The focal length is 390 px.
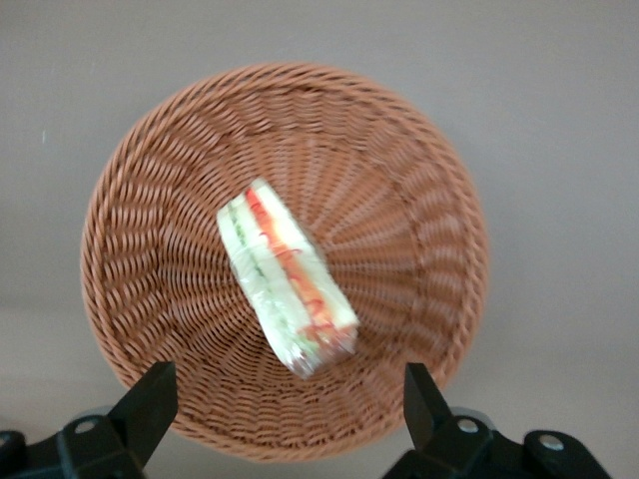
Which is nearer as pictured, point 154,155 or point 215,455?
point 154,155

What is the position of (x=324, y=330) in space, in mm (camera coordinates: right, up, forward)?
(1, -46, 207)

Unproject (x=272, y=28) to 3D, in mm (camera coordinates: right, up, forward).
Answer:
(-41, 175, 311)

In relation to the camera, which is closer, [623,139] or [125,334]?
[125,334]

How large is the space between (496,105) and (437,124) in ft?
0.169

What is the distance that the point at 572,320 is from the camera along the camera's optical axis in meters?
0.344

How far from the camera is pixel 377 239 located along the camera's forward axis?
320 millimetres

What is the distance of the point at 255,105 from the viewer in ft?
0.924

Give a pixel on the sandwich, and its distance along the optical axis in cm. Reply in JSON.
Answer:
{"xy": [288, 280], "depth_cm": 22.9}

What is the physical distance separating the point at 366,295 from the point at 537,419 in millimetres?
203

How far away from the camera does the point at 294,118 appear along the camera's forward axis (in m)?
0.296

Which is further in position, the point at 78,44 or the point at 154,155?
the point at 78,44

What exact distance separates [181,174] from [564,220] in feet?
1.067

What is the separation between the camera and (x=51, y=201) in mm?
323

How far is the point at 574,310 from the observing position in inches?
13.51

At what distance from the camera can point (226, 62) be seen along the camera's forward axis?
0.313 meters

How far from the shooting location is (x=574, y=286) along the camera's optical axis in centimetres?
34.1

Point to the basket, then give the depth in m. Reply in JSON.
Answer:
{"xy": [399, 200], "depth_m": 0.315}

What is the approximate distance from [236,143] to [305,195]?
0.223 feet
